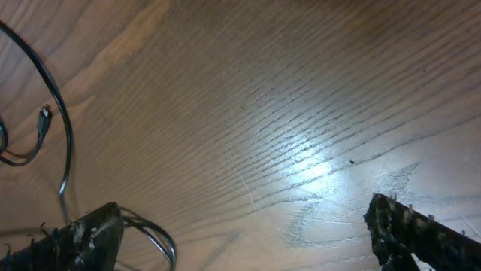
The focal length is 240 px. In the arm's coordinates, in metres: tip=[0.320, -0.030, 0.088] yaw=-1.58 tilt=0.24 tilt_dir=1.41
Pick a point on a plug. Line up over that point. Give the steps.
Plug: at (43, 114)
Spot straight below the gripper: (270, 131)
Offset right in the image ≈ -0.220 m
Offset up in the image ≈ -0.004 m
Image right, in the arm's axes = (cos(yaw), sin(yaw)) = (cos(-1.58), sin(-1.58)) = (-0.009, -1.000)
Image up, in the arm's axes = (-sin(yaw), cos(yaw)) = (1.000, -0.009)
Move = offset right × image right + offset up × image up = -0.220 × (-0.009, -1.000) + (-0.004) × (1.000, -0.009) = (-0.002, 0.220) m
Target = tip + move = (0.320, -0.030) + (-0.002, 0.220) = (0.318, 0.190) m
Distance to move = √((-0.002)² + 0.220²) = 0.220 m
Lined up already (within 0.02 m)? 0.220 ≥ 0.02, so no
